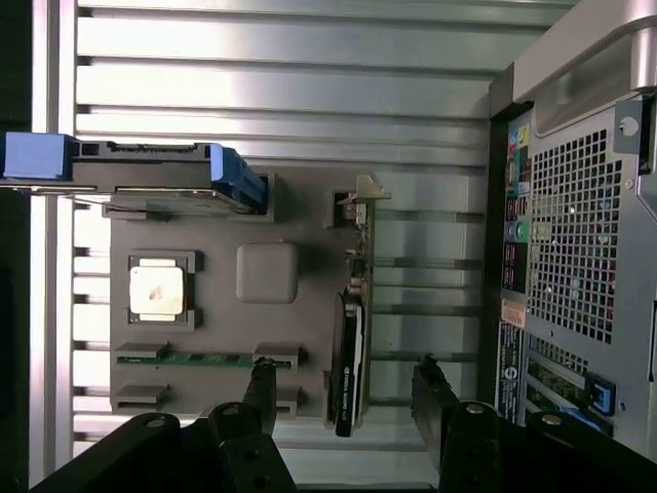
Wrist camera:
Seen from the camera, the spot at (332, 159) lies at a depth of 34 cm.
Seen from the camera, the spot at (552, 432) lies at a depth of 9 cm.
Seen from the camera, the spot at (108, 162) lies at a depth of 18 cm.
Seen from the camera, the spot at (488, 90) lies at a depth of 33 cm.
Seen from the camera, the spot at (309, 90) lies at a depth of 34 cm.
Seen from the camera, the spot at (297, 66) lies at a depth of 34 cm.
